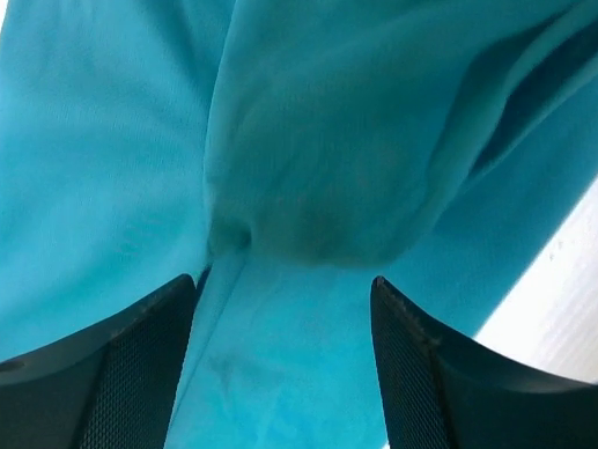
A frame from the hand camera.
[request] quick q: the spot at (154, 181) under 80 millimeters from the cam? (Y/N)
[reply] N
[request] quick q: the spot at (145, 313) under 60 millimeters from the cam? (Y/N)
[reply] N
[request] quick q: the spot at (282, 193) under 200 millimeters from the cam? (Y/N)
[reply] Y
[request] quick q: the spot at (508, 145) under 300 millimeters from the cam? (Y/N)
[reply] Y
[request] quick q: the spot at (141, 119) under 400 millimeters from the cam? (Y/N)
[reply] Y
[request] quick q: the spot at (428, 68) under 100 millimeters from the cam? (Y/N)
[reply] N
